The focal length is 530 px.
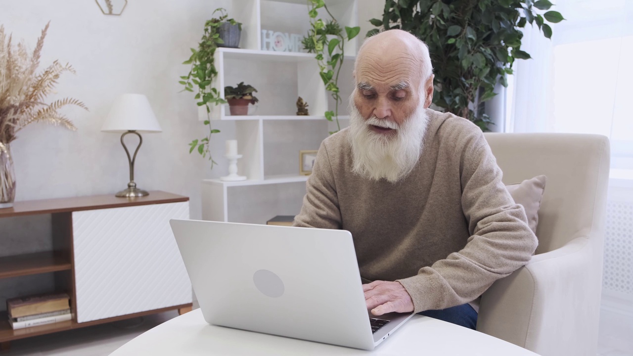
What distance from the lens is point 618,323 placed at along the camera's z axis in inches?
93.2

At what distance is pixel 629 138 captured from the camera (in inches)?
86.5

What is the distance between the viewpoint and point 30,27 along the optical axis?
2.75 m

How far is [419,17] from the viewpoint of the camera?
103 inches

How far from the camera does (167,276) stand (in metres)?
2.71

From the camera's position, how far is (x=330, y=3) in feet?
11.2

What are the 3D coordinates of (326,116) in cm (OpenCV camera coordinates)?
(6, -36, 312)

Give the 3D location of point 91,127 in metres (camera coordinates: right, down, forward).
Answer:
(-1.23, -0.27, 2.93)

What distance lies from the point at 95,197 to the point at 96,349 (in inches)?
31.4

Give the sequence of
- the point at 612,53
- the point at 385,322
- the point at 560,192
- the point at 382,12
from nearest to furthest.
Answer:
the point at 385,322, the point at 560,192, the point at 612,53, the point at 382,12

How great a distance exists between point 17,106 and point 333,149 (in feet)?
5.54

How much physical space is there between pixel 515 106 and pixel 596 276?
1.25m

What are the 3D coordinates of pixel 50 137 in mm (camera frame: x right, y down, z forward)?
(-1409, -216, 2834)

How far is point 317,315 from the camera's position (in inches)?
37.0

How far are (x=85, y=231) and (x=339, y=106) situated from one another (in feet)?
6.00

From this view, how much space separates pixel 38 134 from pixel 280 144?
142cm

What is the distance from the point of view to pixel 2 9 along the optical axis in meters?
2.68

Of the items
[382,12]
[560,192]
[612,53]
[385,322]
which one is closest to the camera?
[385,322]

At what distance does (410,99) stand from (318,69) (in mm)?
1876

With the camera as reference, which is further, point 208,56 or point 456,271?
point 208,56

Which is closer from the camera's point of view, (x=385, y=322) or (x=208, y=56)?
(x=385, y=322)

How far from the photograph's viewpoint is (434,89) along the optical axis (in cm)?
269
